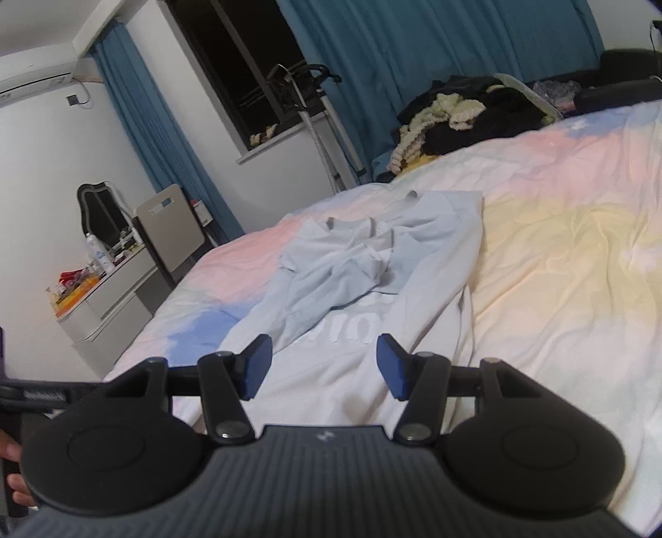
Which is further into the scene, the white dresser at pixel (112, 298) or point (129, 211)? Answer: point (129, 211)
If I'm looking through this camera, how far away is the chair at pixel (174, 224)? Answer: approx. 1.32 m
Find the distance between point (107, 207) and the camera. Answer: approx. 1.54 m
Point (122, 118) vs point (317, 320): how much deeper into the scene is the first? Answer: approx. 1.33 m
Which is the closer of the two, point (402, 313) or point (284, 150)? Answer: point (402, 313)
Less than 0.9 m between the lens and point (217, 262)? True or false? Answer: true
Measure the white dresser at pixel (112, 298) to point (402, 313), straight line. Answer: approx. 1.40 m
